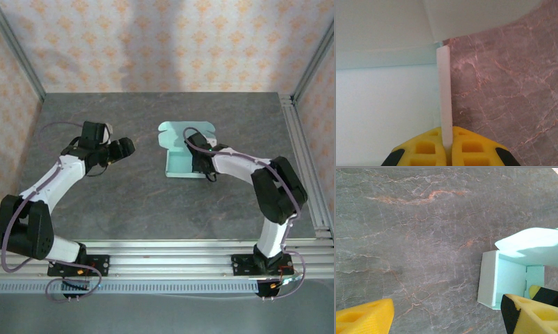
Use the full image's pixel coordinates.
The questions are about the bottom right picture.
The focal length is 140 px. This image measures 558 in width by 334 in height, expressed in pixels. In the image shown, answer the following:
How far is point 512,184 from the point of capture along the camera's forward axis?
14.03 inches

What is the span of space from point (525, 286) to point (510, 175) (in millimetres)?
290

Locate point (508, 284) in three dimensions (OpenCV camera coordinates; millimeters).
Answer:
(148, 77, 318)

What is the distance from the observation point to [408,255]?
8.23 inches

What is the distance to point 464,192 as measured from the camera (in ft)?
0.895

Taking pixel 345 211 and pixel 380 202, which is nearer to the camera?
pixel 345 211

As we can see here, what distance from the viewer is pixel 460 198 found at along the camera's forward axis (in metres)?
0.266

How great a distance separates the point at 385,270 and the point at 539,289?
0.997 ft

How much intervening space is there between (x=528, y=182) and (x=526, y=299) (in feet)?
1.449

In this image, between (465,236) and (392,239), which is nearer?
(392,239)

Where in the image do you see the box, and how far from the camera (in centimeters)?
(506, 278), 31.5 centimeters

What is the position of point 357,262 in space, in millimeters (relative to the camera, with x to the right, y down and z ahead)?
(-114, 14, 175)

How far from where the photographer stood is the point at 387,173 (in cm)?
19.9

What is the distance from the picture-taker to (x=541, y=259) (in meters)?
0.268

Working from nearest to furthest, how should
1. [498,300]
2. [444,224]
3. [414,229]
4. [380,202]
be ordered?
[380,202], [414,229], [444,224], [498,300]

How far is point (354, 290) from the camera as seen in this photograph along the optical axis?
17.2 cm

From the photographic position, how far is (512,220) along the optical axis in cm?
35.0

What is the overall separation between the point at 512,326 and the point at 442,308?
17.2 centimetres
